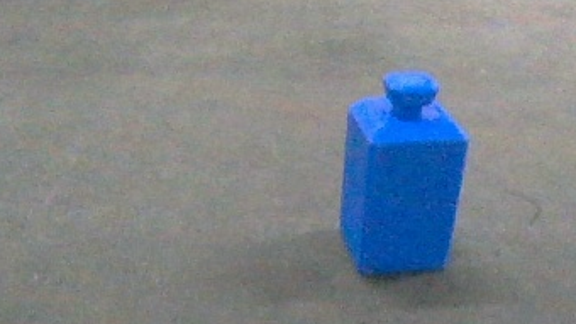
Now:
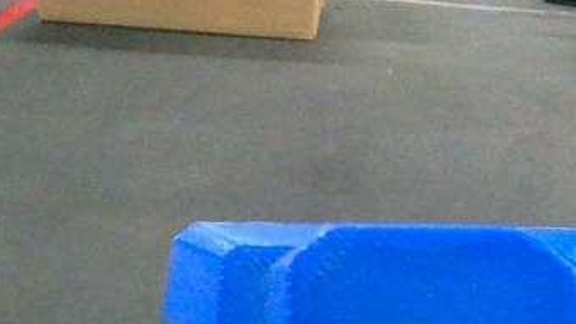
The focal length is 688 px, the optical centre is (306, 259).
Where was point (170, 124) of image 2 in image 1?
[180, 21]
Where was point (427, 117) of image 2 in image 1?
[440, 20]
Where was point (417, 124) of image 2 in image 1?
[430, 24]
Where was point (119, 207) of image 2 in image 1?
[132, 72]
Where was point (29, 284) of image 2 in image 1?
[42, 118]
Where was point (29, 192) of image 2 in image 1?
[39, 62]
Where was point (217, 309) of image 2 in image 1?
moved
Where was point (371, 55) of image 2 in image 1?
out of view
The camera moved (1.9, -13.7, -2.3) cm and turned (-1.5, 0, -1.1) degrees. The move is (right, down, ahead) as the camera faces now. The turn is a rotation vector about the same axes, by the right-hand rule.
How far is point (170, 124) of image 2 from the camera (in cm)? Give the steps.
Same point in image 1: (180, 21)
Lens distortion: small
With the camera's turn undone = (180, 21) rotated by (1.5, 0, 1.1) degrees = (184, -2)
Parallax in y = -2 − 124 = -126 px
Pixels from centre = -2 − 259 = -261 px
Depth = (focal length × move down − pixels from centre × move ahead) / parallax = (688 × (-13.7) − (-261) × (-2.3)) / (-126) = (-9425.6 − 600.3) / (-126) = -10025.9 / (-126) = 79.6 cm
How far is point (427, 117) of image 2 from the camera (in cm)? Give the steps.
Same point in image 1: (440, 20)
Lens distortion: small
With the camera's turn undone = (440, 20) rotated by (1.5, 0, 1.1) degrees = (446, 2)
Parallax in y = 2 − 117 = -115 px
Pixels from centre = 2 − 259 = -257 px
Depth = (focal length × move down − pixels from centre × move ahead) / parallax = (688 × (-13.7) − (-257) × (-2.3)) / (-115) = (-9425.6 − 591.1) / (-115) = -10016.7 / (-115) = 87.1 cm
